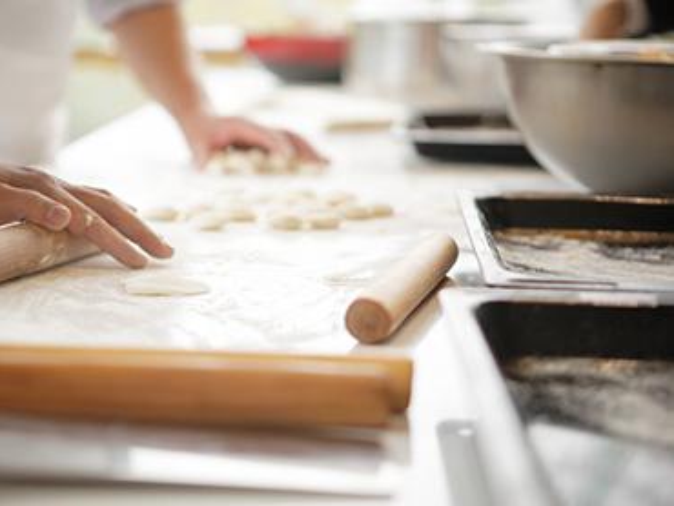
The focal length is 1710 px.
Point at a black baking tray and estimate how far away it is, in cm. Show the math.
Location: (469, 137)
Opposite edges: (399, 130), (527, 148)
Size in pixels = sqrt((527 - 399)^2 + (148 - 130)^2) = 129 px
True size: about 17.9 cm
Distance = focal length * true size / size in pixels = 1710 * 17.9 / 129 = 237.3 cm
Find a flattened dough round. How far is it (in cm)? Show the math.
Location: (164, 286)
Opposite edges: (124, 284), (208, 286)
Size in pixels = sqrt((208 - 124)^2 + (286 - 284)^2) = 84 px
True size: about 7.4 cm
Distance = focal length * true size / size in pixels = 1710 * 7.4 / 84 = 150.6 cm
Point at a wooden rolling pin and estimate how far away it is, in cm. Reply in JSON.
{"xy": [126, 386], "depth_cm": 113.5}
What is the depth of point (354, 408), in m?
1.156
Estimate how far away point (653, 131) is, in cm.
177.4
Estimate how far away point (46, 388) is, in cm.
113.5
